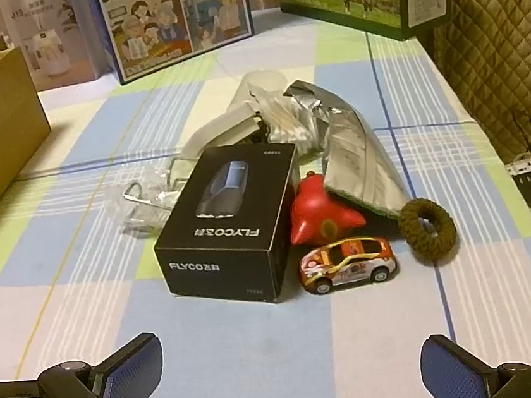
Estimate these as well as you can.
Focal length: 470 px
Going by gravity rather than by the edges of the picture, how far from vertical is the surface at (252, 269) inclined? 8°
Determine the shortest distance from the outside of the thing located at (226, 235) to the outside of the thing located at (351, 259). 0.3 inches
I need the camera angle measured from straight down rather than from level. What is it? 52°
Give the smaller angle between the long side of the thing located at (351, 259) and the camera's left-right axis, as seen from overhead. 5°
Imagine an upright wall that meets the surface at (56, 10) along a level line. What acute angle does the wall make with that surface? 1°
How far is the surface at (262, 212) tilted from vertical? 88°
